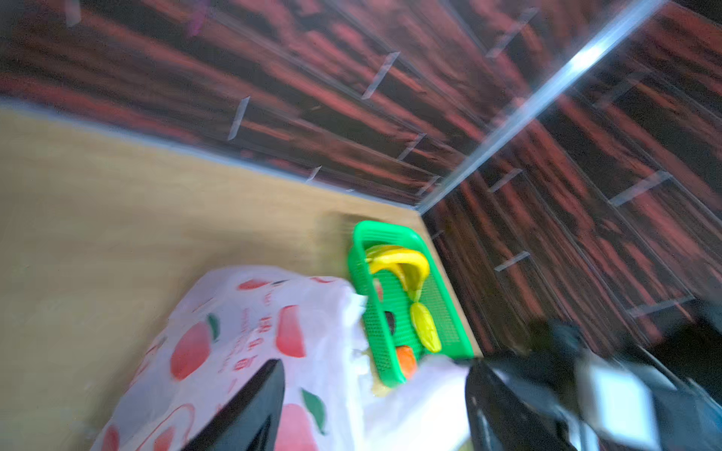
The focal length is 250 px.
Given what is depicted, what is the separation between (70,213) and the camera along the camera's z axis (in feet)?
1.209

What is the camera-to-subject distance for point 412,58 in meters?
0.549

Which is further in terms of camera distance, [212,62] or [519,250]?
[519,250]

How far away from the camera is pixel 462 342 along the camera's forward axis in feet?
2.043

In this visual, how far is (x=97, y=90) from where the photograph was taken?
430 millimetres

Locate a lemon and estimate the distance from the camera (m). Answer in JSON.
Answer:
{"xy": [425, 328], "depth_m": 0.640}

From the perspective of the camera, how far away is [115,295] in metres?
0.350

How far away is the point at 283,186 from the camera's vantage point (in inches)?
25.94

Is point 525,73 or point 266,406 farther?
point 525,73

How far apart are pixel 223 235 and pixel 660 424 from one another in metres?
0.573

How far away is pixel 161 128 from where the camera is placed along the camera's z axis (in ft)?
1.673

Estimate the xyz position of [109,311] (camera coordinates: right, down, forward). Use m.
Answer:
(-0.350, 0.103, 0.338)

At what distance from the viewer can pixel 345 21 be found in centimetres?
45.3

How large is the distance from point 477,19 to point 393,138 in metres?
0.301

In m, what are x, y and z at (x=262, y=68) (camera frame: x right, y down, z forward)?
(-0.205, -0.282, 0.475)

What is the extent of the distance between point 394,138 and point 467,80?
0.225 metres

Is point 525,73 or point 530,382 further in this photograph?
point 525,73

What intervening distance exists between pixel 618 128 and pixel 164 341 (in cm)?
101.3
